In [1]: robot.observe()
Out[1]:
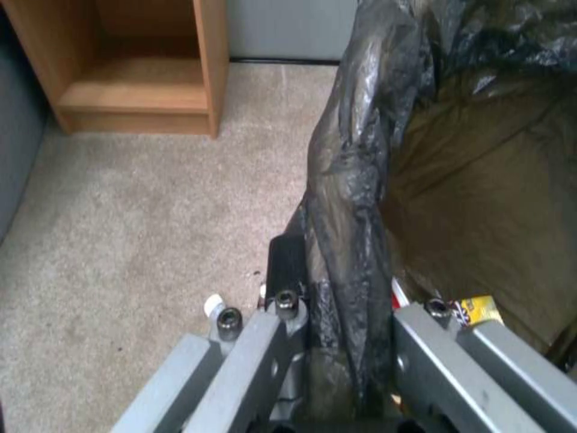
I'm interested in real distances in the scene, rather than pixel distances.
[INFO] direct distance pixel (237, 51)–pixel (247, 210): 0.564 m
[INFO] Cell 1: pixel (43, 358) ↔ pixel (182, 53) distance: 0.743 m
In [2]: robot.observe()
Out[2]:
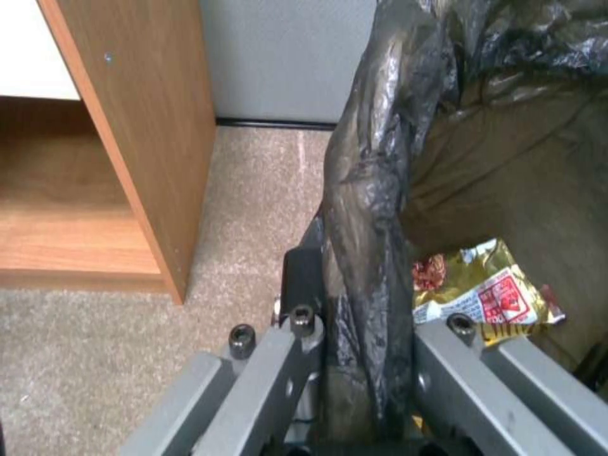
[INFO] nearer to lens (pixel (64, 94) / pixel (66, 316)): pixel (64, 94)
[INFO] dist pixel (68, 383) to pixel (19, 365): 0.076 m
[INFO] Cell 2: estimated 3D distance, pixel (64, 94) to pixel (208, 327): 0.306 m
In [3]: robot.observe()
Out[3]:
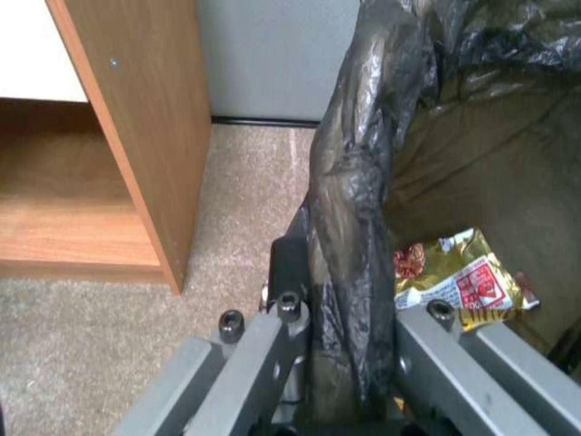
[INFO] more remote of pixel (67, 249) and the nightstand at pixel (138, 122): pixel (67, 249)
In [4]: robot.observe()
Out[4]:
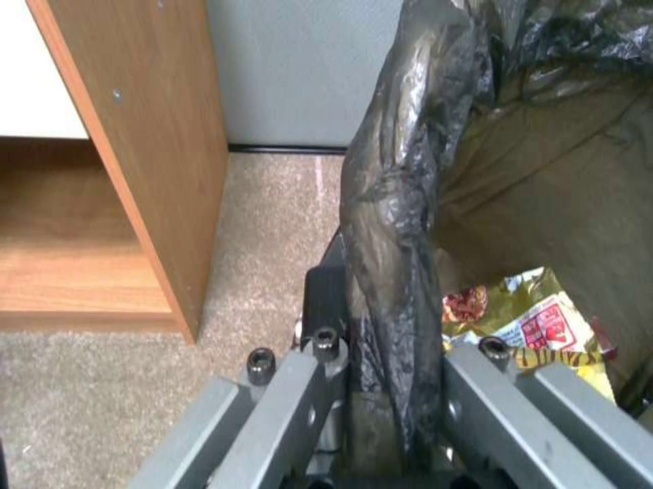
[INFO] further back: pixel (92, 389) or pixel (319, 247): pixel (319, 247)
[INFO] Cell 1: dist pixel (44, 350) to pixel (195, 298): 0.271 m
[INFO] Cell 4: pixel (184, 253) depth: 0.467 m
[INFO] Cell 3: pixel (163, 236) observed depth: 0.428 m
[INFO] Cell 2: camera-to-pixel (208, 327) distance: 0.492 m
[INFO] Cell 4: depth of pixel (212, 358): 0.507 m
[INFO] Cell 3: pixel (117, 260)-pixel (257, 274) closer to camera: pixel (117, 260)
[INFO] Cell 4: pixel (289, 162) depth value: 0.707 m
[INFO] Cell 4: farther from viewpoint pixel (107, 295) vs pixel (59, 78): pixel (107, 295)
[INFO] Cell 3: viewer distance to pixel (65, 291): 0.504 m
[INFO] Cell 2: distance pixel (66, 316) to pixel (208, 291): 0.221 m
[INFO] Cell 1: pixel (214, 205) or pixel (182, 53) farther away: pixel (182, 53)
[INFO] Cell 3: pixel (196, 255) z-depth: 0.547 m
